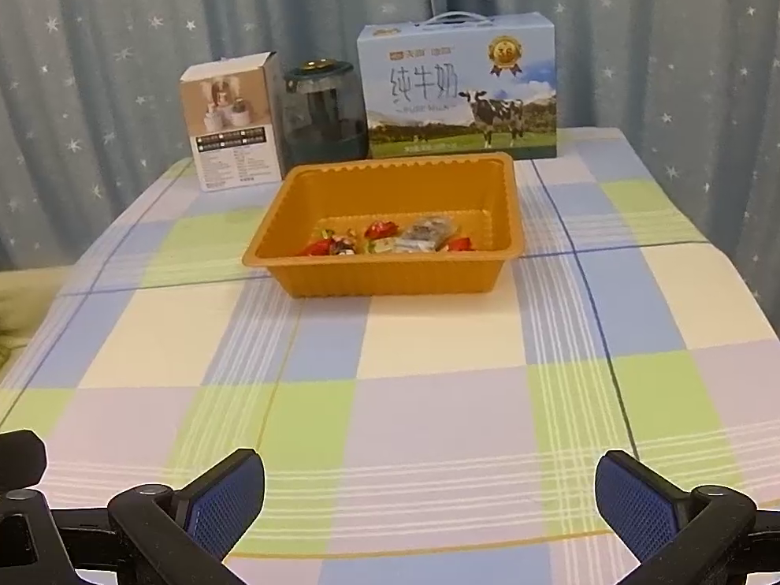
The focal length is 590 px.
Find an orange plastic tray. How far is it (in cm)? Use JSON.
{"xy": [473, 189], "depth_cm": 69.8}
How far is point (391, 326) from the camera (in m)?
0.560
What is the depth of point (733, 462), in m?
0.388
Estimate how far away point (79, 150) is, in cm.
102.9
